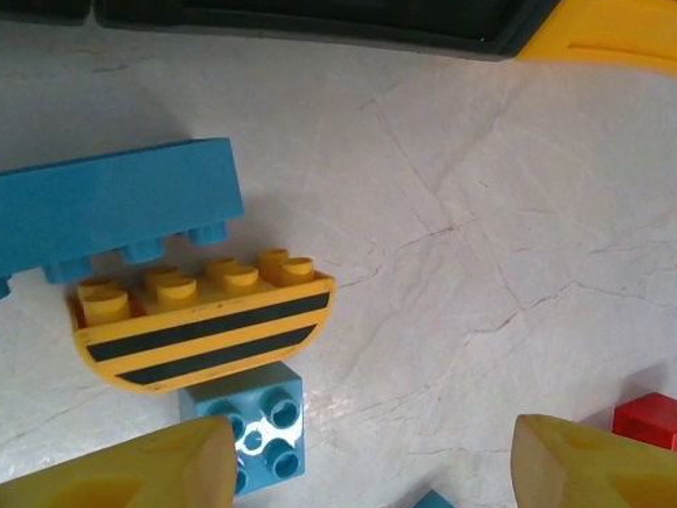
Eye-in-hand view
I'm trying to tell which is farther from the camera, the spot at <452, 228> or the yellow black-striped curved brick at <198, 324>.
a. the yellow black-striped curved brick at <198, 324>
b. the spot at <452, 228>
b
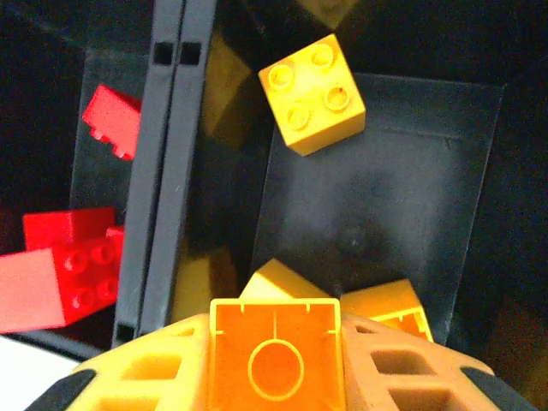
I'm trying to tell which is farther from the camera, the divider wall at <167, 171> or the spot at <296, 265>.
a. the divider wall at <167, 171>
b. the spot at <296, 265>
b
